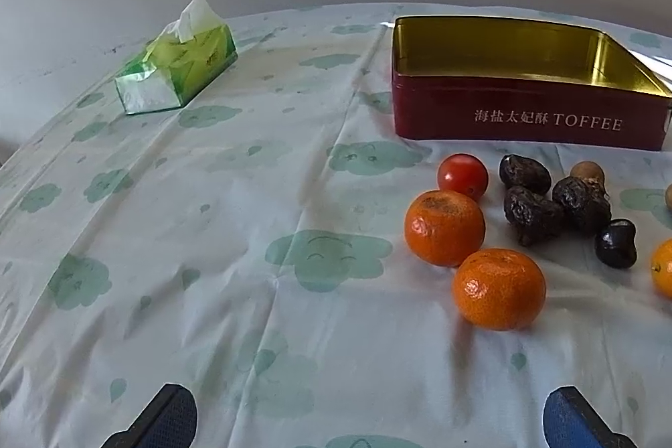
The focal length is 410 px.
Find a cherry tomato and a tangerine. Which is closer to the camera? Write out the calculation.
Cherry tomato: pixel (461, 171), depth ≈ 23.2 cm
Tangerine: pixel (442, 223), depth ≈ 19.7 cm
Depths: 19.7 < 23.2
Closer to the camera: tangerine
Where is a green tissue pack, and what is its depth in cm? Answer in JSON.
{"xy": [193, 47], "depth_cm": 39.4}
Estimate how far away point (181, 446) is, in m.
0.09
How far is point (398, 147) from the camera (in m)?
0.29
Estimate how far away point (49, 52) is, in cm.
84.8
